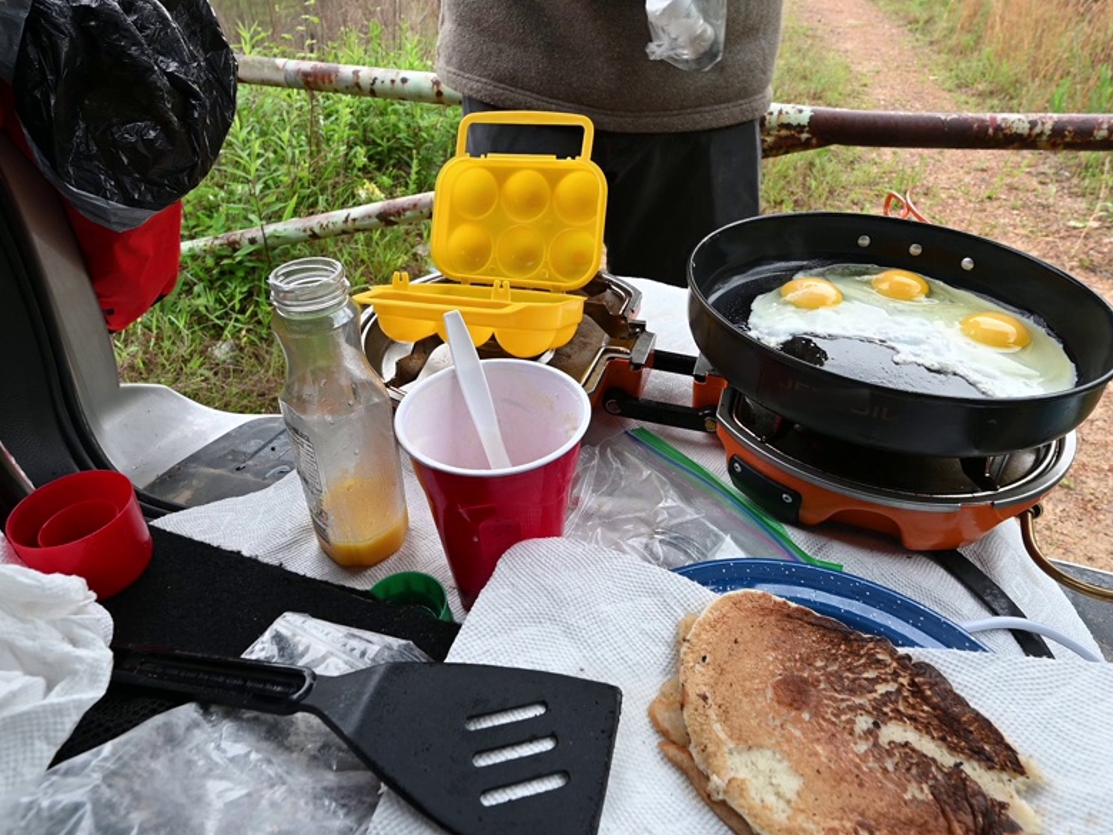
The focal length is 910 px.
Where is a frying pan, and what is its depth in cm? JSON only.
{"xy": [869, 366], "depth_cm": 52.3}
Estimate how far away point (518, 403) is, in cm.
47.0
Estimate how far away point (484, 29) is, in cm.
80.5
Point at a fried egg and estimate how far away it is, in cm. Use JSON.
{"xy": [915, 327], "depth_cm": 56.9}
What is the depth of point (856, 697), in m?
0.376
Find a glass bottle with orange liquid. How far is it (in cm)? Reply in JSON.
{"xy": [338, 416], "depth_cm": 44.0}
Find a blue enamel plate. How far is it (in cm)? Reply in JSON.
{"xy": [835, 598], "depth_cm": 43.3}
